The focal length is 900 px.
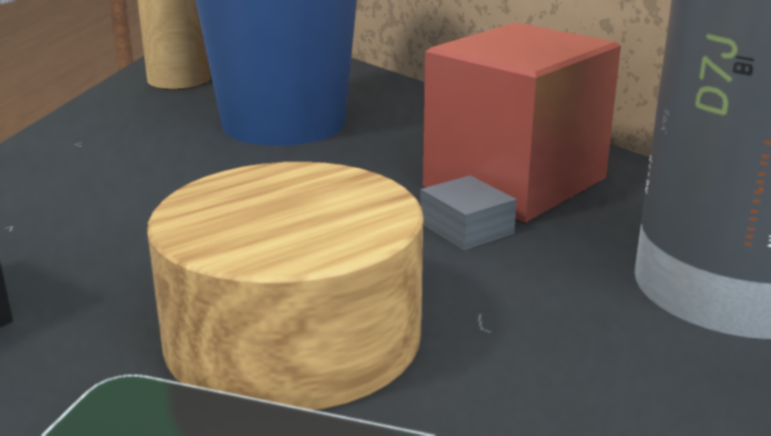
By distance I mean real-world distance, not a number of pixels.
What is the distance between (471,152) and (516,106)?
0.024 metres

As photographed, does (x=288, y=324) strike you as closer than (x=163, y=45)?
Yes

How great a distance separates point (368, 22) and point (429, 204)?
7.02 inches

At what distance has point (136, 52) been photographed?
109.40 inches

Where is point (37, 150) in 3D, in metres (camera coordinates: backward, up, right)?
(-0.325, 0.024, -0.126)

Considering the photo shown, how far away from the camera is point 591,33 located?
1.060ft

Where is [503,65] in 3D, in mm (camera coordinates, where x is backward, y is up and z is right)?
(-256, 43, 34)

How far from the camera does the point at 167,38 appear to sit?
379mm

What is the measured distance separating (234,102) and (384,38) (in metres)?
0.111

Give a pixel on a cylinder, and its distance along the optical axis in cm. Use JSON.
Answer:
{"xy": [289, 282], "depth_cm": 17.4}

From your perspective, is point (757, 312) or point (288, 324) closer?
point (288, 324)

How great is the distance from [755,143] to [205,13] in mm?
195

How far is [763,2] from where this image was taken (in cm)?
18.4

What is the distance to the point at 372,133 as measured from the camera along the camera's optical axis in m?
0.341

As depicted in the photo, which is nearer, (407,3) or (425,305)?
(425,305)

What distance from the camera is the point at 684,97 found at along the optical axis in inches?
8.10

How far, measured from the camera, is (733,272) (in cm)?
20.9

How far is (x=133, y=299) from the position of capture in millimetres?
231
